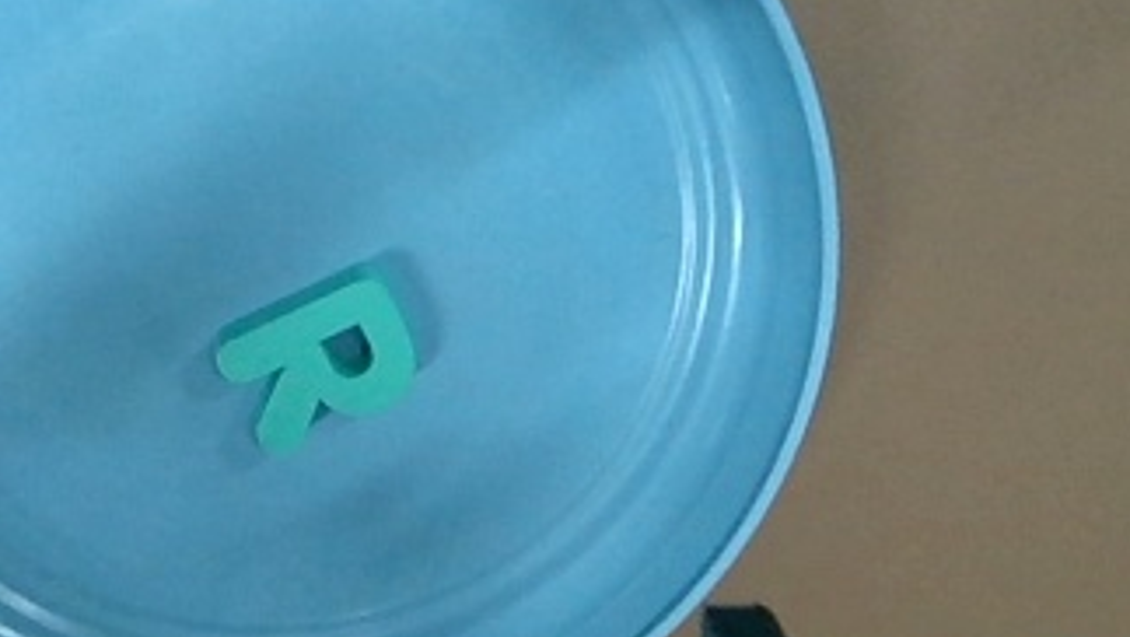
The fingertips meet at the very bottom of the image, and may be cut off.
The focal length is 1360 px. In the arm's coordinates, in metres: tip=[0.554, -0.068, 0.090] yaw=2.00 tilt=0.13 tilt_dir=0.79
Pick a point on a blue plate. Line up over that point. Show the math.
Blue plate: at (253, 232)
Where the gripper would land: (310, 358)
Gap right in the image ≈ -0.010 m
Gap up in the image ≈ 0.021 m
Image right, in the arm's axes = (cos(yaw), sin(yaw)) = (cos(2.00), sin(2.00)) = (-0.416, 0.909)
Image up, in the arm's axes = (-sin(yaw), cos(yaw)) = (-0.909, -0.416)
Move = gap right * image right + gap up * image up = -0.010 * (-0.416, 0.909) + 0.021 * (-0.909, -0.416) = (-0.015, -0.018) m
Goal = tip + move = (0.554, -0.068) + (-0.015, -0.018) = (0.539, -0.086) m
Length of the move = sqrt((-0.015)^2 + (-0.018)^2) = 0.023 m
Lined up already (within 0.02 m)? 0.023 >= 0.02, so no
